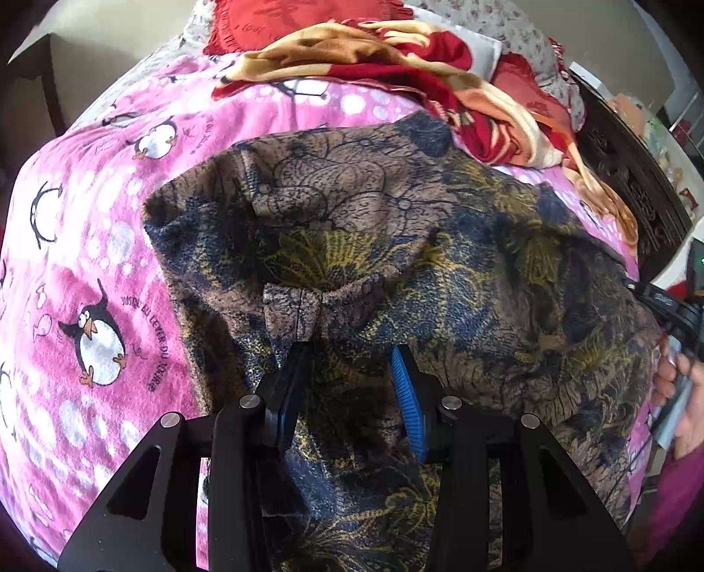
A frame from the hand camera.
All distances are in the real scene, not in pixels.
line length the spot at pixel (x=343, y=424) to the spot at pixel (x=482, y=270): 0.106 m
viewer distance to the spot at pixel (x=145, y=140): 0.123 m
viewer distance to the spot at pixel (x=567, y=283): 0.151 m
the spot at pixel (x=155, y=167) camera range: 0.120 m
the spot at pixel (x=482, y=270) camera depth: 0.134 m
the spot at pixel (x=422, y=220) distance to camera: 0.133 m
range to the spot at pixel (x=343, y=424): 0.111 m
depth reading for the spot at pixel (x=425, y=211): 0.134 m
